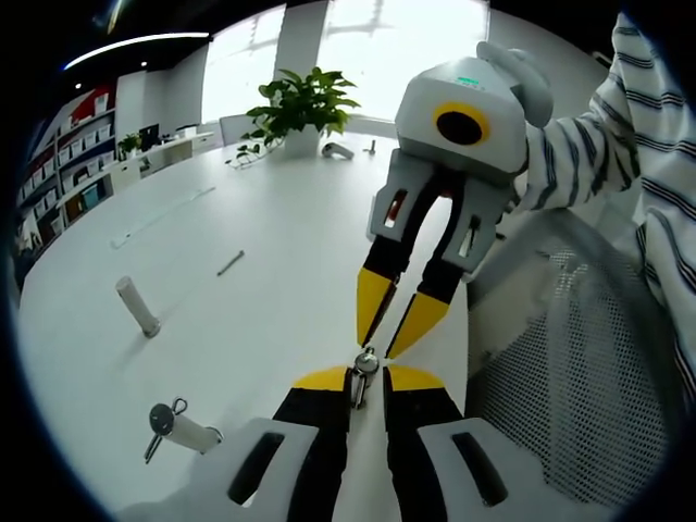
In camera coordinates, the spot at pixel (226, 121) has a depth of 44.8 inches.
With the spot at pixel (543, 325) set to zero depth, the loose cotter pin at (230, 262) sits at 3.1 inches.
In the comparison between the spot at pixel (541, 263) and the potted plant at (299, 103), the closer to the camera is the spot at pixel (541, 263).
